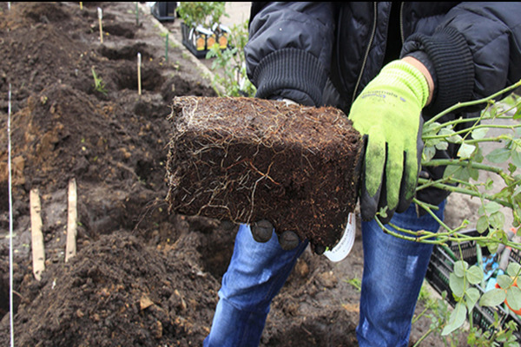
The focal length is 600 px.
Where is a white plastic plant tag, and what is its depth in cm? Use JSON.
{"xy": [344, 241], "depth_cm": 84.6}
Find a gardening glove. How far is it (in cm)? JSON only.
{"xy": [391, 139], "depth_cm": 75.7}
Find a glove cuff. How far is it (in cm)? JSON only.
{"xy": [407, 79], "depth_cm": 79.4}
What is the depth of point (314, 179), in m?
0.765
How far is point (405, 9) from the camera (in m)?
0.873
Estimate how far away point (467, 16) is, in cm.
82.9
